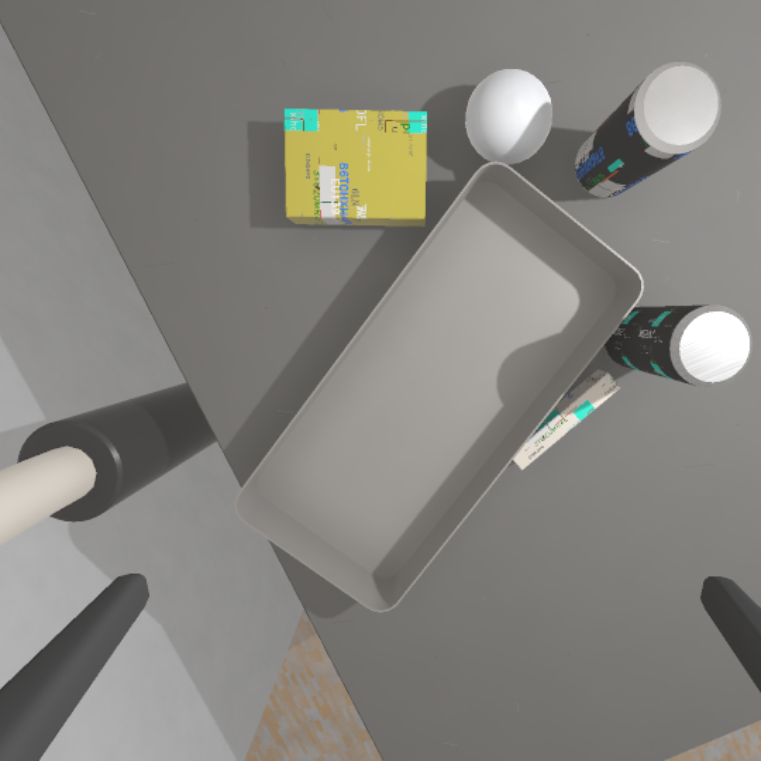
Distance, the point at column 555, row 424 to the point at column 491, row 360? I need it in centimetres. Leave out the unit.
8

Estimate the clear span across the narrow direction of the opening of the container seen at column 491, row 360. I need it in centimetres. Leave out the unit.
16

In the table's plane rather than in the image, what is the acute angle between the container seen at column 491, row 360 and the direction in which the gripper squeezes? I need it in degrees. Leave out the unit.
53

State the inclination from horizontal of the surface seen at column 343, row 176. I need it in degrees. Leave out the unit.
0

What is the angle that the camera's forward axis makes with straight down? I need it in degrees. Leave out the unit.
8

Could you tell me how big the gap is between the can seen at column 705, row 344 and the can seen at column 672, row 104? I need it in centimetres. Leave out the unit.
9

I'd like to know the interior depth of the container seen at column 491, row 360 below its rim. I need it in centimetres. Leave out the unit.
5

